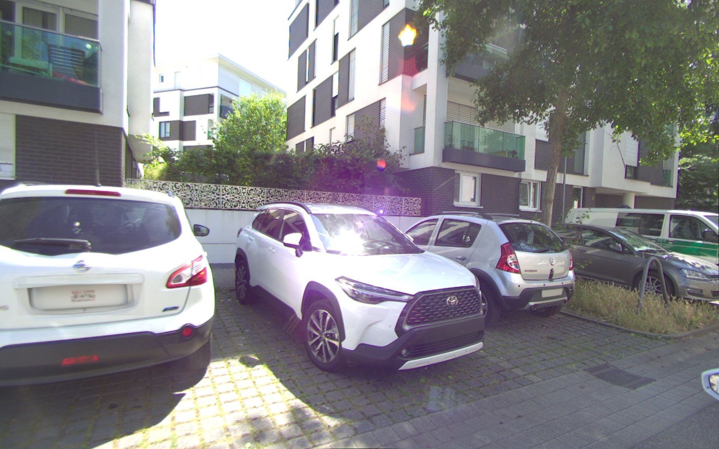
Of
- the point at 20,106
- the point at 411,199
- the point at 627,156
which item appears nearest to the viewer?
the point at 20,106

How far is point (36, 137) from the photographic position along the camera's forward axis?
760cm

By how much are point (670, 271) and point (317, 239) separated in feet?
23.5

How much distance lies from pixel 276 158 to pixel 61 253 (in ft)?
26.4

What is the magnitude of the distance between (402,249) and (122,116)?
7.89 m

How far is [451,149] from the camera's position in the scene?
12.6 meters

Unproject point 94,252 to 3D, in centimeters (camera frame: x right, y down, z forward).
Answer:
(-184, 16, 253)

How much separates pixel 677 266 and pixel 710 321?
1.63 m

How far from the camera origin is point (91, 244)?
2667 mm

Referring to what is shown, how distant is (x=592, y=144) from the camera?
678 inches

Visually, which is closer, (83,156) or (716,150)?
(83,156)

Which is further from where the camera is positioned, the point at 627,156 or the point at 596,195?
the point at 596,195

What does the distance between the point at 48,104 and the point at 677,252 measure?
1335cm

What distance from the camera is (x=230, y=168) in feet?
32.8

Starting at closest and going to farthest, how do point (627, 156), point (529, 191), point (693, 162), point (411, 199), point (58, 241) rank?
point (58, 241) → point (411, 199) → point (529, 191) → point (627, 156) → point (693, 162)

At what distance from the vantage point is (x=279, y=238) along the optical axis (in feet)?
14.0

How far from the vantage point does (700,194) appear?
80.3 feet

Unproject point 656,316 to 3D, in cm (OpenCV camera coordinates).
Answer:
(444, 130, 556)

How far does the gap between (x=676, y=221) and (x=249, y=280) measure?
11.7 m

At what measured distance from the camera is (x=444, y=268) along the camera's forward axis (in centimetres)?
381

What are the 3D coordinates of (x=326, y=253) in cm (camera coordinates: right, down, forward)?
(-37, 26, 382)

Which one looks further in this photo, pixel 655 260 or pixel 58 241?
pixel 655 260

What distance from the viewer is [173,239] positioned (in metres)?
2.92
